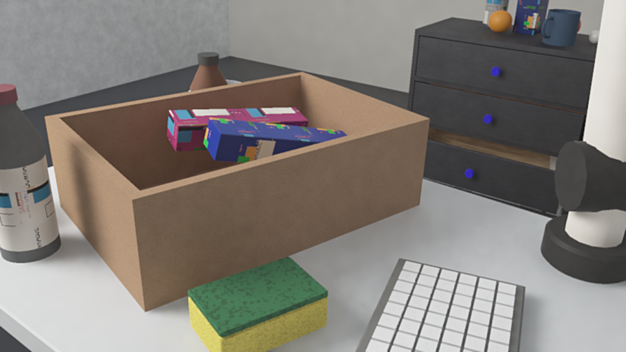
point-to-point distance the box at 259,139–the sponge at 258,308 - 0.250 m.
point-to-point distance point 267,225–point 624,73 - 0.382 m.
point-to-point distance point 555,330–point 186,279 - 0.354 m.
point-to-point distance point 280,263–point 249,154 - 0.180 m.
